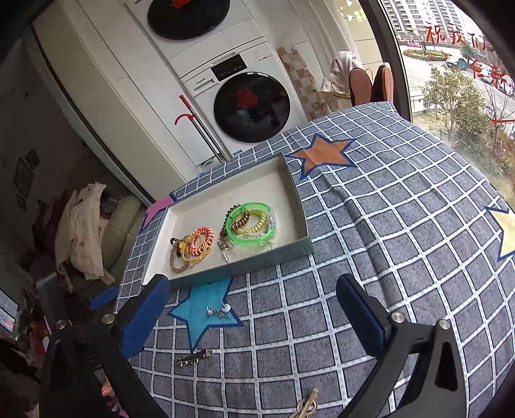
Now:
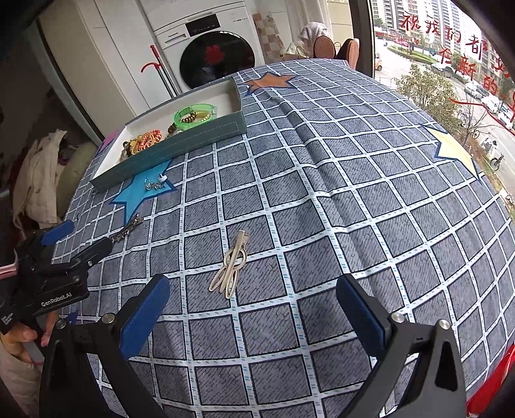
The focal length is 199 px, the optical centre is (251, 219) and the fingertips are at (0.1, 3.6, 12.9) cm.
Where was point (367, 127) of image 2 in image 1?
[439, 236]
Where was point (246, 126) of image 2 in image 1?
[311, 242]
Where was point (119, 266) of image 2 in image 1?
[192, 389]
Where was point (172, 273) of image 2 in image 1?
[249, 409]
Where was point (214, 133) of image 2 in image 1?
[278, 258]
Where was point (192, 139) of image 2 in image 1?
[253, 265]
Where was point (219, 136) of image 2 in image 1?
[283, 259]
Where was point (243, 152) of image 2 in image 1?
[313, 286]
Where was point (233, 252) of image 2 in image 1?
[306, 403]
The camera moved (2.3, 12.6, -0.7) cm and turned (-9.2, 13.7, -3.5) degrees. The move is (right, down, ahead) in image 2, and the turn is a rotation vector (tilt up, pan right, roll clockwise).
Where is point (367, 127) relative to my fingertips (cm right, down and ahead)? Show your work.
Match in image 1: (439, 236)
Lens distortion: too large to triangulate
Depth ≈ 21.0 cm
Right of the camera ≈ 15.3 cm
Down from the camera ≈ -12.2 cm
From the fingertips = (right, down, depth) - fingertips = (15.3, -12.2, 21.0) - (0.1, 3.6, 12.9) = (15.2, -15.8, 8.1) cm
If I closed now, would that point be between the fingertips? no
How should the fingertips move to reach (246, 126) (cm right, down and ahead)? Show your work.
Match in image 1: (311, 242)
Lens distortion: too large to triangulate
Depth ≈ 24.7 cm
Right of the camera ≈ -0.8 cm
Down from the camera ≈ -12.6 cm
From the fingertips = (right, down, depth) - fingertips = (-0.8, -12.6, 24.7) - (0.1, 3.6, 12.9) = (-0.9, -16.2, 11.8) cm
If I closed now, would that point be between the fingertips? no
